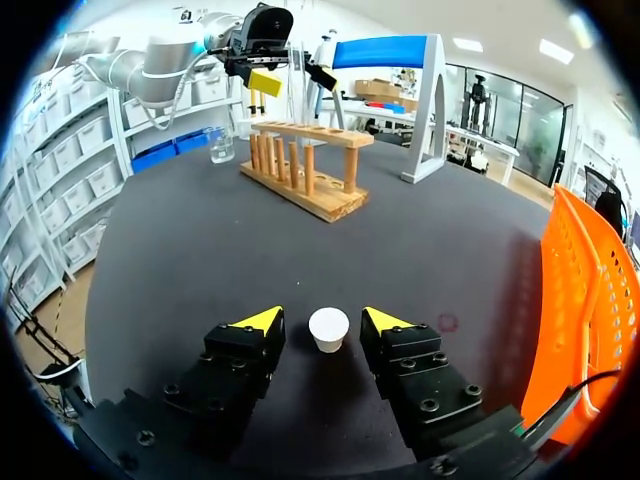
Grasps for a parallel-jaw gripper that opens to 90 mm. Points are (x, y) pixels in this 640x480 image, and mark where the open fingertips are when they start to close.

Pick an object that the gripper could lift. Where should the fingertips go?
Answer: [[293, 337], [363, 337]]

